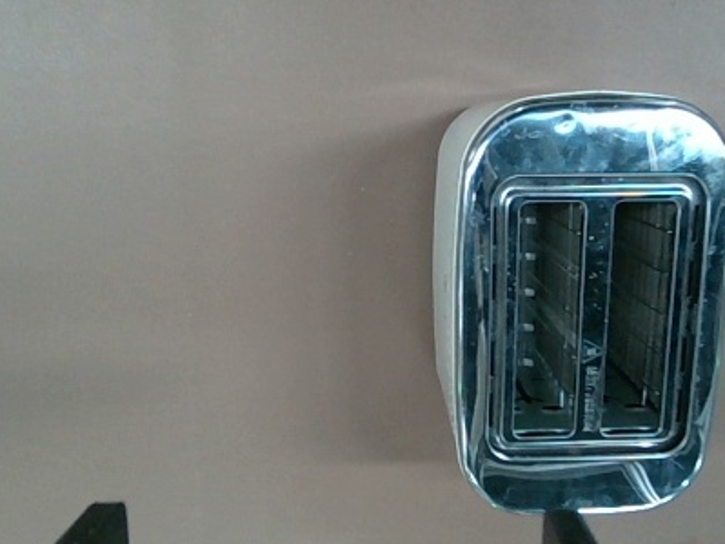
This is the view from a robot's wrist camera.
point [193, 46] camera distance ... 54 cm
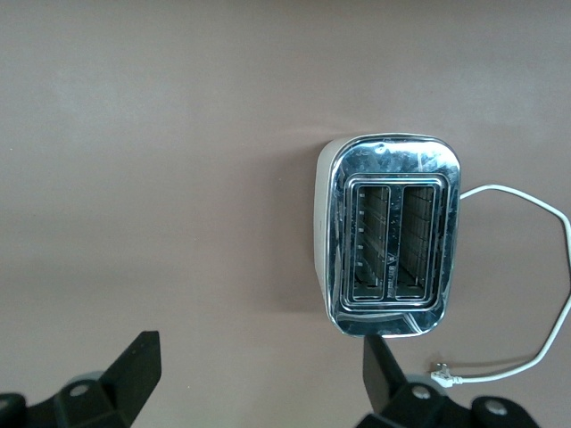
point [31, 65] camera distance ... 52 cm
